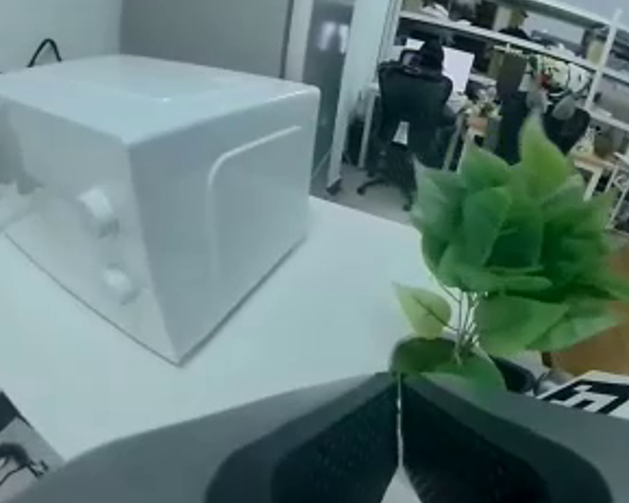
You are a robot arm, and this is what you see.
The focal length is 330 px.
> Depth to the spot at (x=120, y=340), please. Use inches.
about 15.4 inches
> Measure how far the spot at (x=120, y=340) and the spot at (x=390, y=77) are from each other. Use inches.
about 86.8 inches
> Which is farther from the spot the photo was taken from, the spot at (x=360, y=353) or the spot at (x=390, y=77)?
the spot at (x=390, y=77)
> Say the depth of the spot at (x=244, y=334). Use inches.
about 16.4 inches
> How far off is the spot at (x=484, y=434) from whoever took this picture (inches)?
about 2.6 inches
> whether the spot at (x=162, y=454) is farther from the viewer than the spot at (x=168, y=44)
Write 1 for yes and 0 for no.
0
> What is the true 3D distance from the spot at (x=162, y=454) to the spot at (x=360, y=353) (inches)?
about 14.1 inches
